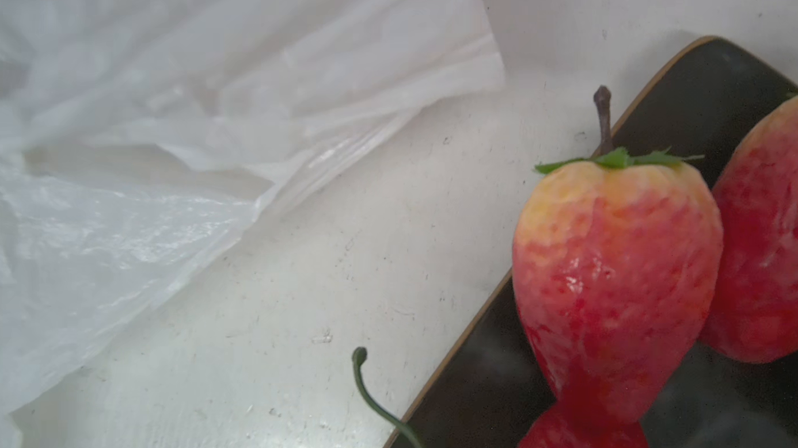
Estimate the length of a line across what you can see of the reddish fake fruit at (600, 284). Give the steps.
Actual size ≈ 5.1 cm
Edge pixels: (513, 267), (708, 307)
Size in pixels = √((708 - 513)² + (307 - 267)²) = 199 px
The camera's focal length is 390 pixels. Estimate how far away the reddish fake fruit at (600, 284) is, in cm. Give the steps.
Distance from the camera = focal length · actual size / size in pixels = 390 · 5.1 / 199 = 10.0 cm
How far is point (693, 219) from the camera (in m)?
0.095
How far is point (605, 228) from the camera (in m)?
0.094
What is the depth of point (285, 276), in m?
0.162
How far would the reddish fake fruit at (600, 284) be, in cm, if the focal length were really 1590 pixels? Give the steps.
Distance from the camera = focal length · actual size / size in pixels = 1590 · 5.1 / 199 = 40.7 cm
